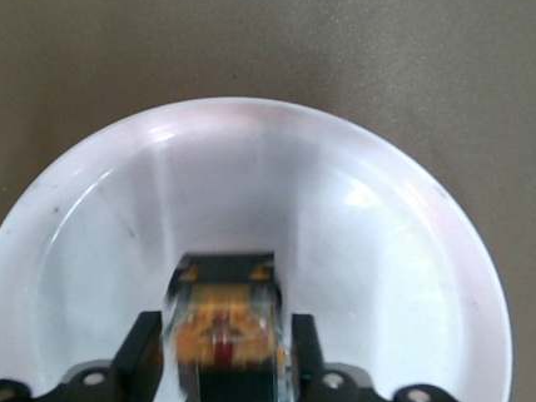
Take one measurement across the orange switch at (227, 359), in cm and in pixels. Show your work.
True span ≈ 3.3 cm
Edge pixels: (176, 364), (284, 354)
Span in the image = √((284 - 176)² + (364 - 354)²) = 108 px
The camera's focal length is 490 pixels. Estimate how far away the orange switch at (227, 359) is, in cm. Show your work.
Distance from the camera = focal length · true span / span in the image = 490 · 3.3 / 108 = 15.0 cm
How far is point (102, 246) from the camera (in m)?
0.174
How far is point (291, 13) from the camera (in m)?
0.164
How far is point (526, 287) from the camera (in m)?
0.175
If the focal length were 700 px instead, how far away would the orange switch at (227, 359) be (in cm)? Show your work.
Distance from the camera = focal length · true span / span in the image = 700 · 3.3 / 108 = 21.4 cm
